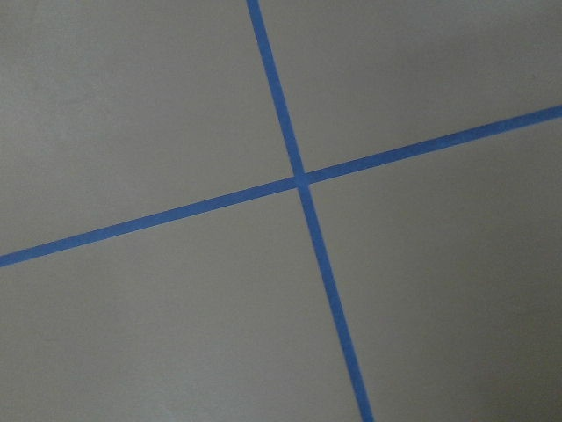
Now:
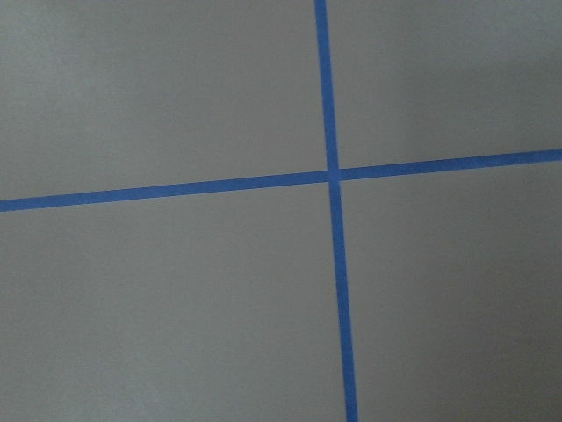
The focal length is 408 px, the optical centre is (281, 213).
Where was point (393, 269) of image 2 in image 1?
[376, 262]
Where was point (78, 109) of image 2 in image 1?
[47, 159]
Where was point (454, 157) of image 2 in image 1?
[418, 141]
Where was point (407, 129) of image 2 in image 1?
[367, 122]
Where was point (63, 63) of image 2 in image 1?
[26, 118]
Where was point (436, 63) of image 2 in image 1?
[385, 51]
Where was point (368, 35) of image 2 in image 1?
[312, 36]
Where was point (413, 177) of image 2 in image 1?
[380, 168]
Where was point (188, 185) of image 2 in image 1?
[162, 213]
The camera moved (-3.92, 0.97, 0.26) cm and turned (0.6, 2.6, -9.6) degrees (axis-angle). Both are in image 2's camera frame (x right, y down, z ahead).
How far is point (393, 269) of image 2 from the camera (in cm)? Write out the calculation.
Same point in image 1: (376, 262)
Lens distortion: small
Corrected for the turn = (376, 262) rotated by (-0.6, -2.6, 9.6) degrees = (347, 279)
Parallax in x = 347 - 393 = -46 px
Pixels from centre = 347 - 281 = 66 px
Depth = (focal length * move right - pixels from centre * move ahead) / parallax = (408 * (-3.92) - 66 * 0.26) / (-46) = (-1599.36 - 17.16) / (-46) = -1616.52 / (-46) = 35.1 cm
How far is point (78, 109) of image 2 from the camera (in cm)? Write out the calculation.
Same point in image 1: (47, 159)
Lens distortion: small
Corrected for the turn = (47, 159) rotated by (-0.6, -2.6, 9.6) degrees = (35, 121)
Parallax in x = 35 - 78 = -43 px
Pixels from centre = 35 - 281 = -246 px
Depth = (focal length * move right - pixels from centre * move ahead) / parallax = (408 * (-3.92) - (-246) * 0.26) / (-43) = (-1599.36 - (-63.96)) / (-43) = -1535.4 / (-43) = 35.7 cm
